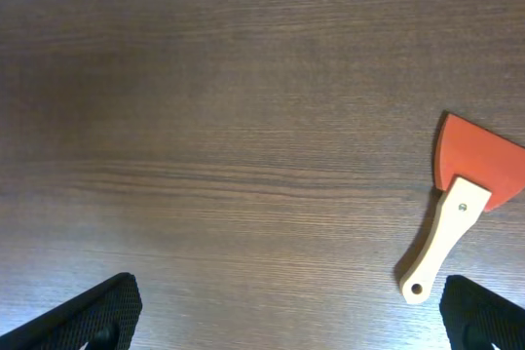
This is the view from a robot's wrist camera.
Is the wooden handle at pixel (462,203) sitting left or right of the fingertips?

The answer is right.

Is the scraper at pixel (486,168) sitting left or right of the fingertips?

The answer is right.

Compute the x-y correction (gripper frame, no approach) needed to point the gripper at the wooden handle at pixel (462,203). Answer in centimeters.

Go 16.3 cm to the right and 7.7 cm down.

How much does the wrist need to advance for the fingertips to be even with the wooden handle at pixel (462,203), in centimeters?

18.7 cm from the fingertips.

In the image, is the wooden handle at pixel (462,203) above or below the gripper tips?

In the image, the wooden handle at pixel (462,203) is above the gripper tips.

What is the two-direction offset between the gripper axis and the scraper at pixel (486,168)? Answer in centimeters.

The sideways and vertical offset from the gripper's axis to the scraper at pixel (486,168) is 18.8 cm to the right and 4.8 cm down.

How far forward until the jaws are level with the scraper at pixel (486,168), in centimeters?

Around 20.3 cm to go.

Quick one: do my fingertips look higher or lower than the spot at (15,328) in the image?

The fingertips are higher in the image.

